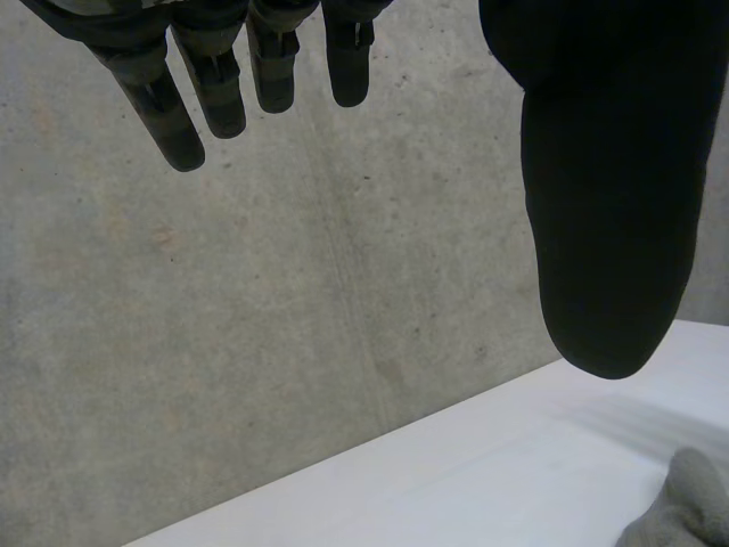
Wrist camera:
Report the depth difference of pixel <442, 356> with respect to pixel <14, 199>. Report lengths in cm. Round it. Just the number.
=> 22
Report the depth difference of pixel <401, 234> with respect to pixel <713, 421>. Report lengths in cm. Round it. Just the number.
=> 20
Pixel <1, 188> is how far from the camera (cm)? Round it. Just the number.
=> 57
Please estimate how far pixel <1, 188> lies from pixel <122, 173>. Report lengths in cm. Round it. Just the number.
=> 14
